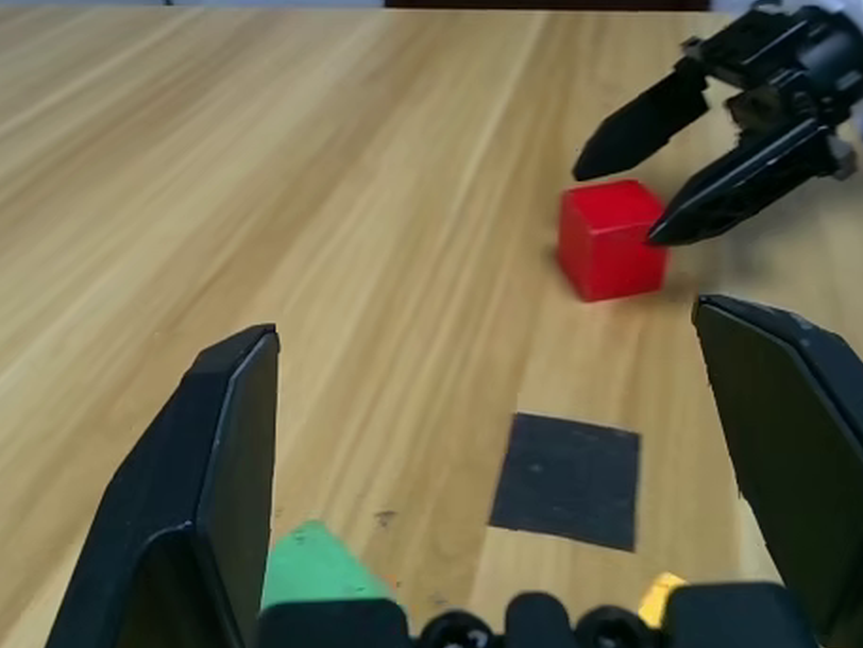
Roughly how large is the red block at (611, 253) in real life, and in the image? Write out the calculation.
True span: about 5.3 cm
Opposite edges: (605, 183), (615, 296)
Span in pixels = sqrt((615 - 605)^2 + (296 - 183)^2) = 113 px
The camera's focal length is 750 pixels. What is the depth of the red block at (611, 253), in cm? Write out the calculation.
Distance from the camera = focal length * true span / span in pixels = 750 * 5.3 / 113 = 35.2 cm
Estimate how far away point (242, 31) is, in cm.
71.2
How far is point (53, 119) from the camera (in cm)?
56.5
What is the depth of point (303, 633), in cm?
6.1
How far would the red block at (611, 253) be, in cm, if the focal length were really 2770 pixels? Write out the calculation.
Distance from the camera = focal length * true span / span in pixels = 2770 * 5.3 / 113 = 129.9 cm
